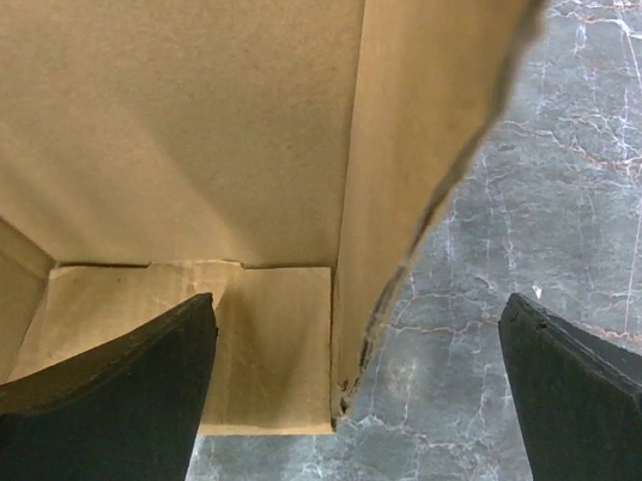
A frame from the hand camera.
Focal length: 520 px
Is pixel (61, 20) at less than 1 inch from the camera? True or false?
False
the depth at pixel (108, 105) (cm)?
Approximately 9.7 centimeters
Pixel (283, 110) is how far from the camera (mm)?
Approximately 96 millimeters
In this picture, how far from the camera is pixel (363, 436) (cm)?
Approximately 16.3 centimeters
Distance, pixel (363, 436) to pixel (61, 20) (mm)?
Approximately 137 millimeters
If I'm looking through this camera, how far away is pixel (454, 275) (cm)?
Approximately 17.1 centimeters
